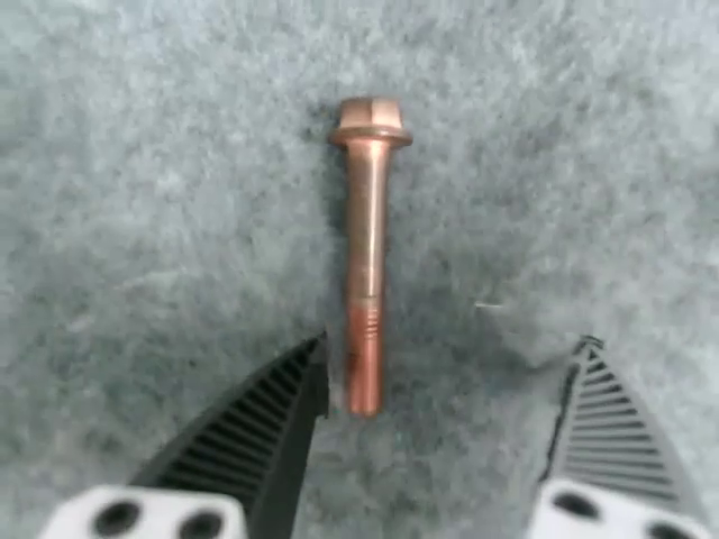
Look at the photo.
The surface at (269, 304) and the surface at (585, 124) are 93mm apart.
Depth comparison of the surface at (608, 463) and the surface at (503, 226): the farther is the surface at (503, 226).
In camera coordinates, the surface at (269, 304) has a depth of 132mm.
